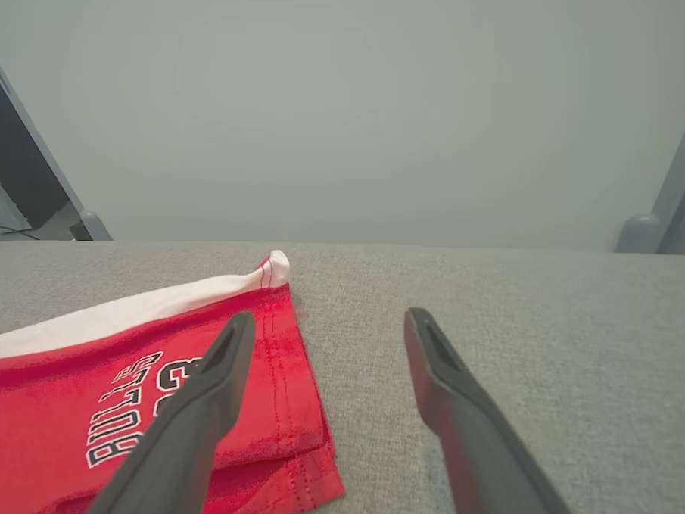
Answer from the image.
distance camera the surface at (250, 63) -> about 47.7 cm
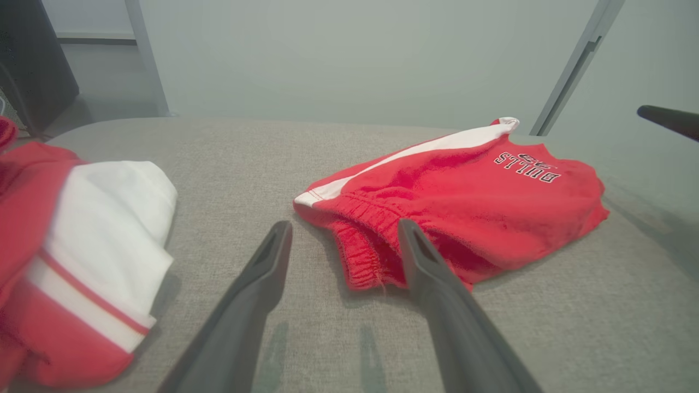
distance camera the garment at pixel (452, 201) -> about 16.3 cm
